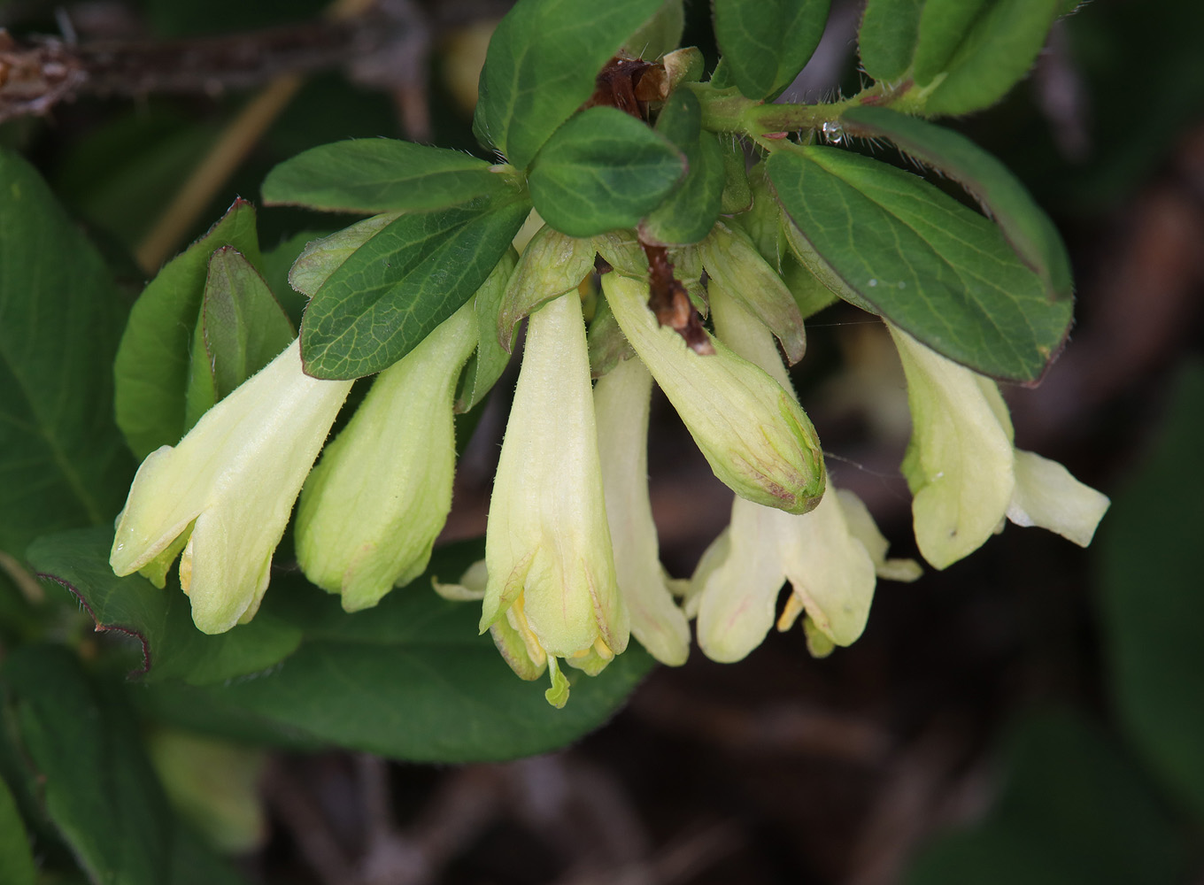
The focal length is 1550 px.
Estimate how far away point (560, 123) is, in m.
0.055
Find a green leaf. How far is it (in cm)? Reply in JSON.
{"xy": [407, 681], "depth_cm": 7.3}
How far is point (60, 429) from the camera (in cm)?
7.1
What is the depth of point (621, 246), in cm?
5.7
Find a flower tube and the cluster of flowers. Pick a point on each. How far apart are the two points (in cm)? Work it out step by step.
Flower tube: at (552, 517), depth ~ 5.8 cm
Cluster of flowers: at (581, 470), depth ~ 5.9 cm
Offset across the image ~ 0.2 cm
Depth offset = 5.9 - 5.8 = 0.1 cm
Straight-line distance = sqrt(offset across the image**2 + depth offset**2) = sqrt(0.2**2 + 0.1**2) = 0.2 cm
